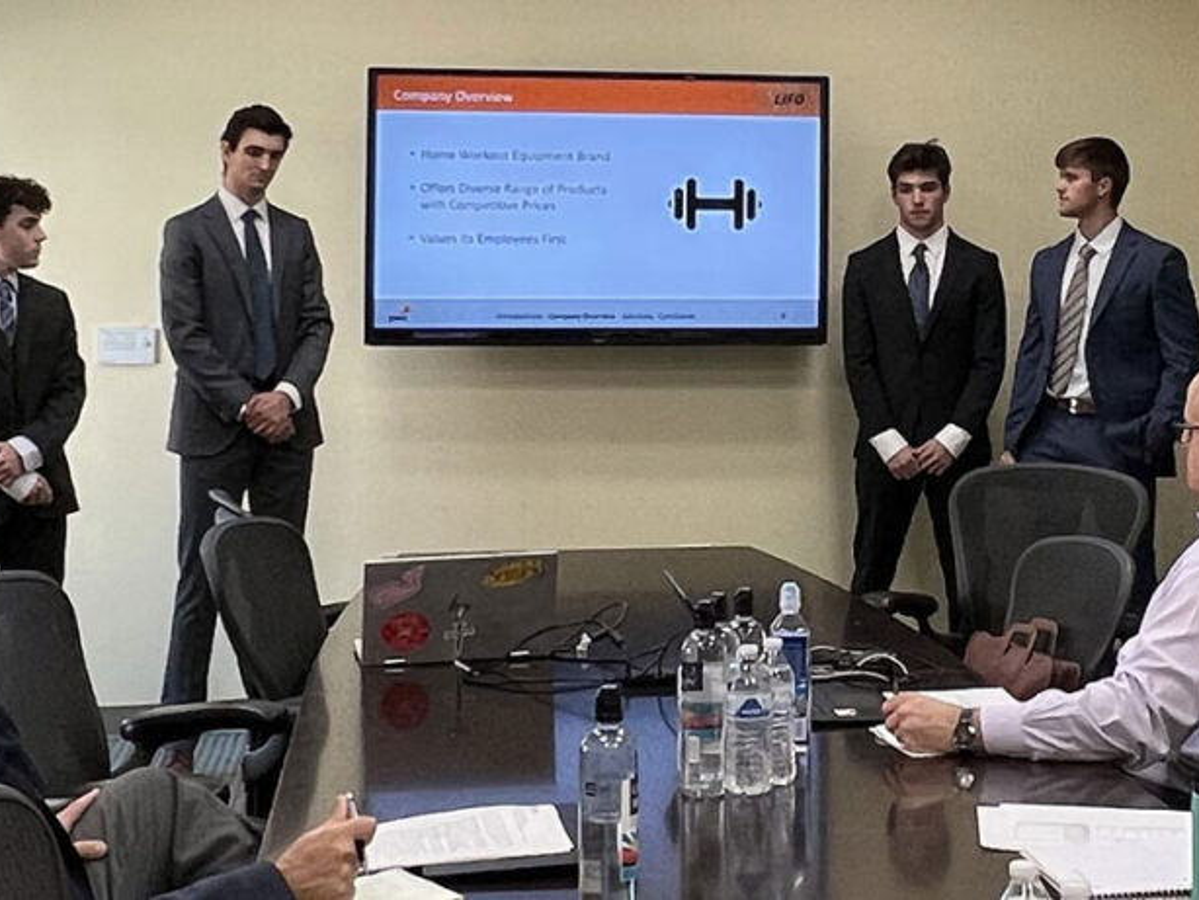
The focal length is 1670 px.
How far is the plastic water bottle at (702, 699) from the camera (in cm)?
205.5
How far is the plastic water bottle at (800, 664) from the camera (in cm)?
241.0
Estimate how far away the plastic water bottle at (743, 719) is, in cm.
205.3
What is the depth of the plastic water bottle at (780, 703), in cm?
210.2
